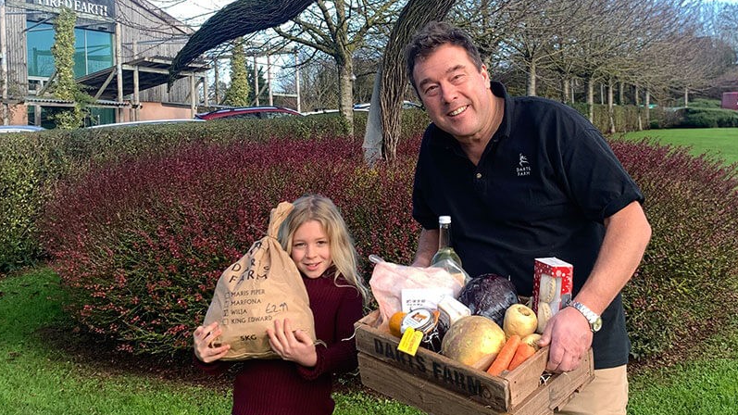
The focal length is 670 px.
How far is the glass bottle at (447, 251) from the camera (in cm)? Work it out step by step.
Opposite edges: (440, 216), (462, 286)
Physical span ≈ 24.5 cm
Span in pixels = sqrt((462 - 440)^2 + (286 - 216)^2) = 73 px
Distance = focal length * physical span / span in pixels = 670 * 24.5 / 73 = 224.9 cm
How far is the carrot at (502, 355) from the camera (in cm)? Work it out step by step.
Opposite edges: (518, 336), (492, 376)
Physical span ≈ 11.3 cm
Span in pixels = sqrt((518 - 492)^2 + (376 - 336)^2) = 48 px
Distance = focal length * physical span / span in pixels = 670 * 11.3 / 48 = 157.7 cm
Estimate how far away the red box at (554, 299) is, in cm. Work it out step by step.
Opposite edges: (546, 257), (542, 332)
Physical span ≈ 20.2 cm
Span in pixels = sqrt((546 - 542)^2 + (332 - 257)^2) = 75 px
Distance = focal length * physical span / span in pixels = 670 * 20.2 / 75 = 180.5 cm
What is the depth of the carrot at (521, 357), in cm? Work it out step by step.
Opposite edges: (528, 343), (509, 371)
Physical span ≈ 8.2 cm
Span in pixels = sqrt((528 - 509)^2 + (371 - 343)^2) = 34 px
Distance = focal length * physical span / span in pixels = 670 * 8.2 / 34 = 161.6 cm
